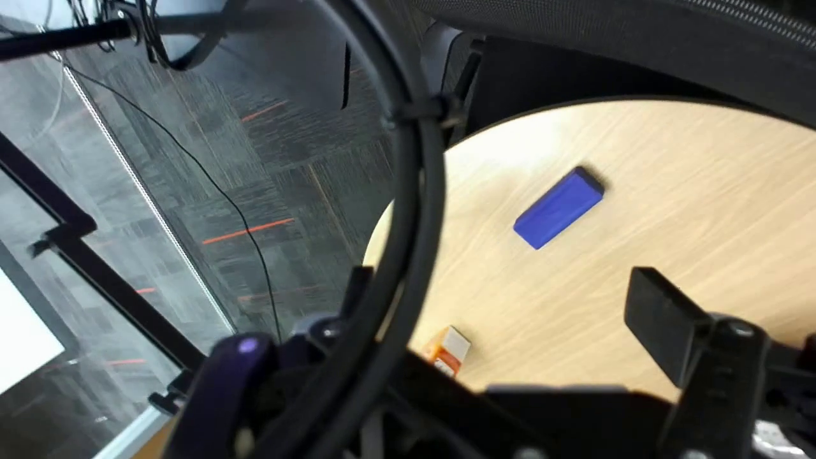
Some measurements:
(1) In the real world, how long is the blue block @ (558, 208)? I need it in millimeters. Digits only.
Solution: 126
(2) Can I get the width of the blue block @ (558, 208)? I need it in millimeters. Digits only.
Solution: 54
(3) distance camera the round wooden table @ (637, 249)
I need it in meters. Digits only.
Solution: 0.643
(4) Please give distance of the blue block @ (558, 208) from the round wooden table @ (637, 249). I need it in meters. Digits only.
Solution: 0.126
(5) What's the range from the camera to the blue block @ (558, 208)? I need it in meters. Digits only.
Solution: 0.631
